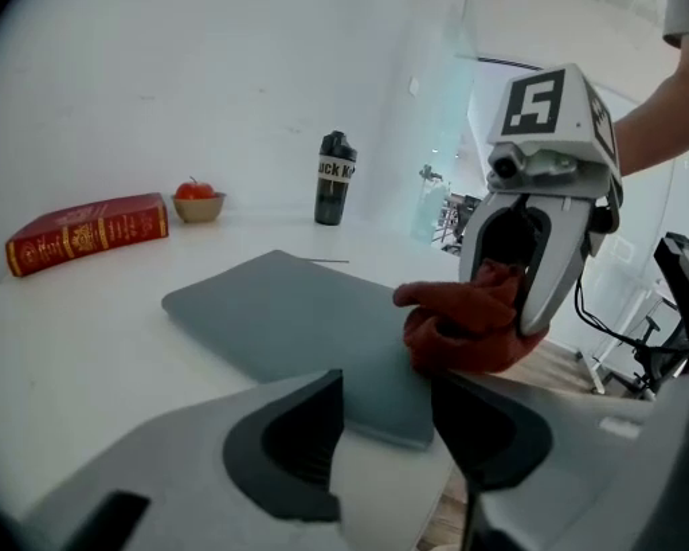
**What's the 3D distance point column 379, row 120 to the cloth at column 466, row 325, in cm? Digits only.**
96.9

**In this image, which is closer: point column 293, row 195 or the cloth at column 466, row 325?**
cloth at column 466, row 325

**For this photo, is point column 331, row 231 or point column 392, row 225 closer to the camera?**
point column 331, row 231

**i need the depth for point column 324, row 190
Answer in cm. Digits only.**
46.1

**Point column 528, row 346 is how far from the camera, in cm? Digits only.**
9.3

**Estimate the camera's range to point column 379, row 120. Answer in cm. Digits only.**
75.1

